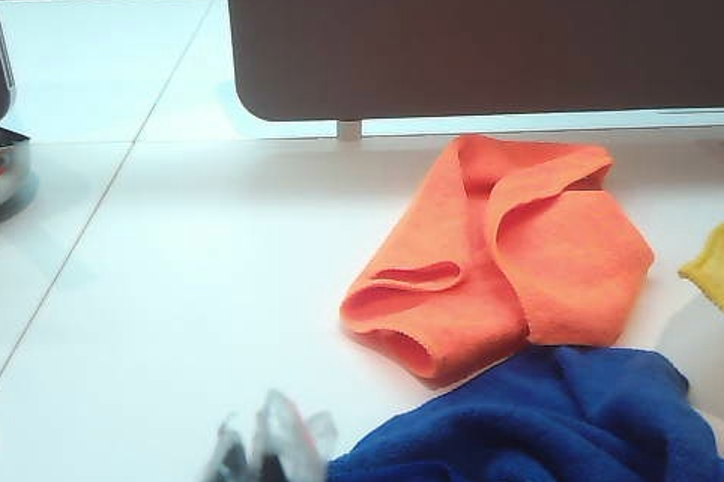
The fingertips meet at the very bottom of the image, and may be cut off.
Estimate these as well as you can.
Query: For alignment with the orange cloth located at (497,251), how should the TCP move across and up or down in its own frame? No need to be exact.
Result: right 4 inches / down 5 inches
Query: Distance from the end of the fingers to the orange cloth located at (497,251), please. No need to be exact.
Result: approx. 12 inches
